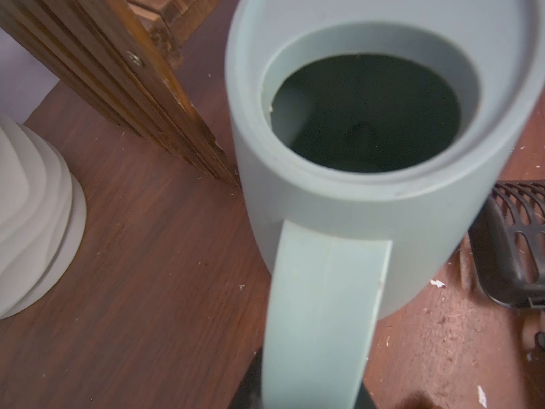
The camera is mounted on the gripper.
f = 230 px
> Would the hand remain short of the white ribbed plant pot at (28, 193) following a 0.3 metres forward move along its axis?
No.
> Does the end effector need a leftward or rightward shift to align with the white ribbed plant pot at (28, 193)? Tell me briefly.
The white ribbed plant pot at (28, 193) lies to the gripper's left.
